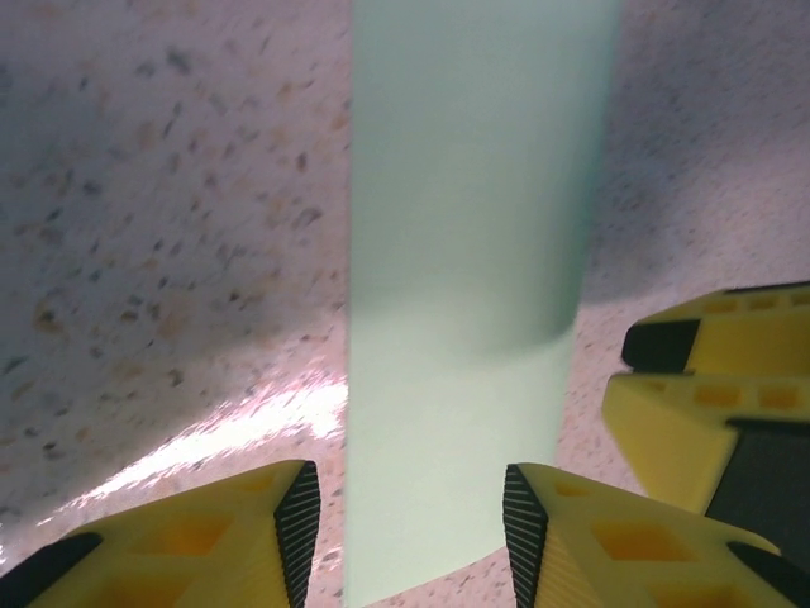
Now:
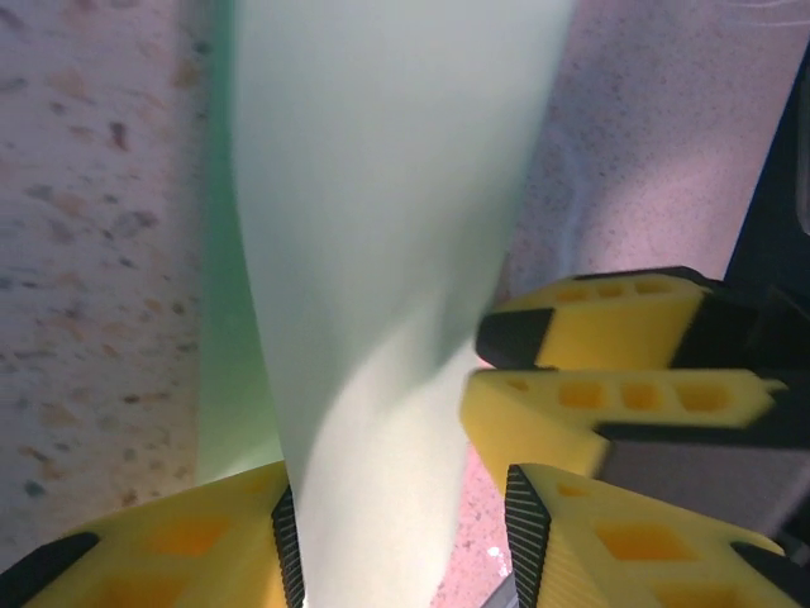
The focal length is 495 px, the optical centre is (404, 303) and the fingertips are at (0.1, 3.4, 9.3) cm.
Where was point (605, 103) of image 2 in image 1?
[664, 114]
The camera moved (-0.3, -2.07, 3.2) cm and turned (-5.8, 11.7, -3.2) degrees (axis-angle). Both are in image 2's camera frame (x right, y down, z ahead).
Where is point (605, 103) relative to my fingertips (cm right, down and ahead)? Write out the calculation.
Match in image 1: (664, 114)
Lens distortion: small
Corrected for the turn = (664, 114) rotated by (5.8, -11.7, 3.2) degrees = (564, 85)
Parallax in x = 564 - 605 = -41 px
Pixels from centre = 564 - 404 = 160 px
Depth = (focal length * move right - pixels from centre * move ahead) / parallax = (495 * (-0.3) - 160 * 3.2) / (-41) = (-148.5 - 512) / (-41) = -660.5 / (-41) = 16.1 cm
Right of the camera = (x - centre x) * depth / focal length = (605 - 404) * 16.1 / 495 = 6.5 cm
Down from the camera = (y - centre y) * depth / focal length = (103 - 303) * 16.1 / 495 = -6.5 cm
From the fingertips = (right, down, depth) - fingertips = (6.5, -6.5, 16.1) - (0.1, 3.4, 9.3) = (6.4, -9.9, 6.8) cm
Between the fingers? no
